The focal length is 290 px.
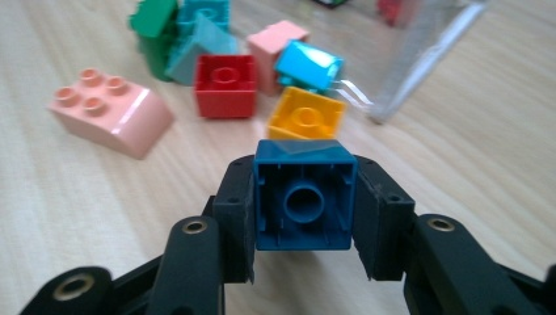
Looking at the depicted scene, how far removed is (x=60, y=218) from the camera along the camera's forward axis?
12.6 centimetres

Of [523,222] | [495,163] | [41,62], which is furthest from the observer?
[41,62]

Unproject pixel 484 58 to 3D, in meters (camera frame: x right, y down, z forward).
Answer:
(0.160, -0.077, 0.219)

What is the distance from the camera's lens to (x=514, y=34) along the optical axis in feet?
0.796

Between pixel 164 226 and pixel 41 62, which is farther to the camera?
pixel 41 62

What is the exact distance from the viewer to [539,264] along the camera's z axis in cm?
12.9

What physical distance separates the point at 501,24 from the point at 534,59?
5.1 cm

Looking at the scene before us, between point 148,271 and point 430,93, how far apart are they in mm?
196

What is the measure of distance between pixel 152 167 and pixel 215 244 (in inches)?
3.90

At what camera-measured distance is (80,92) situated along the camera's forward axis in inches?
5.67

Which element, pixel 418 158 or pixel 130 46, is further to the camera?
pixel 130 46

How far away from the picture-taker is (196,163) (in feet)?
0.485

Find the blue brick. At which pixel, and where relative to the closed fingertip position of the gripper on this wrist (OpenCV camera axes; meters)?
(304, 197), offset (0.000, 0.007, -0.019)

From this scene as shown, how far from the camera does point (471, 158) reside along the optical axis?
0.530 feet

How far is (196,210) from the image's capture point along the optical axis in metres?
0.133

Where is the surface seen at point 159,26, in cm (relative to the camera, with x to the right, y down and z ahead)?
(-6.8, -7.5, 16.2)

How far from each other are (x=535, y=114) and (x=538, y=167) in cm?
4.7

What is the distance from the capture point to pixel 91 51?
0.193 m
